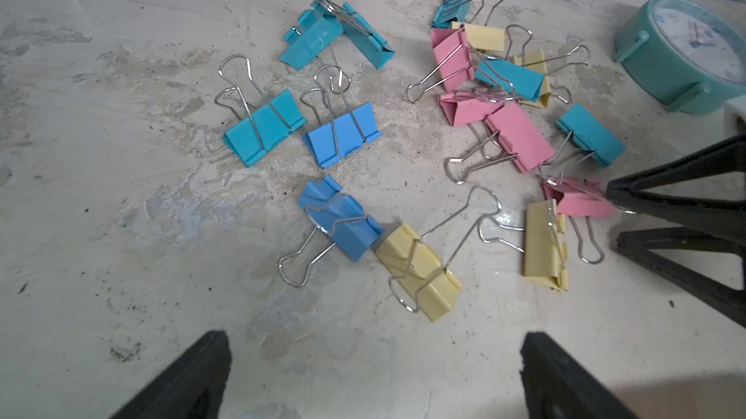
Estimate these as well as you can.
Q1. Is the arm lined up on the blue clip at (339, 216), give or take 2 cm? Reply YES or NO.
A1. NO

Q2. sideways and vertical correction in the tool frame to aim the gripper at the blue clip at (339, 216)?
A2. 2.3 cm left, then 2.1 cm down

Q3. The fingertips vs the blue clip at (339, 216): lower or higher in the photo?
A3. lower

